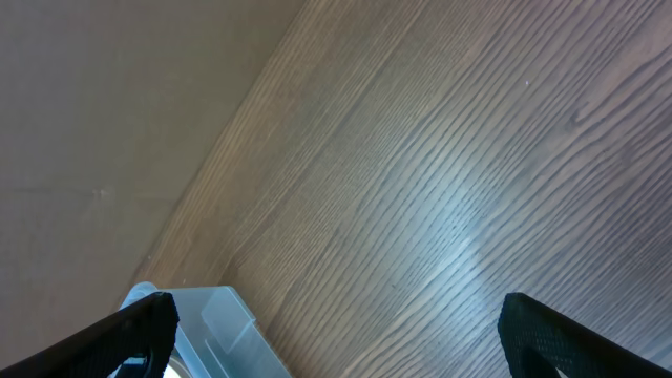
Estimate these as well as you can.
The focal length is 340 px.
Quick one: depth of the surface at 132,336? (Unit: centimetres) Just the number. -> 7.6
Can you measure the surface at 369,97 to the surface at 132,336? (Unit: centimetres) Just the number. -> 38.4
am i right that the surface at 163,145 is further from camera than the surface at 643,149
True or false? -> true
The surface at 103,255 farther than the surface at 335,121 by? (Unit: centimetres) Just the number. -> 9.6
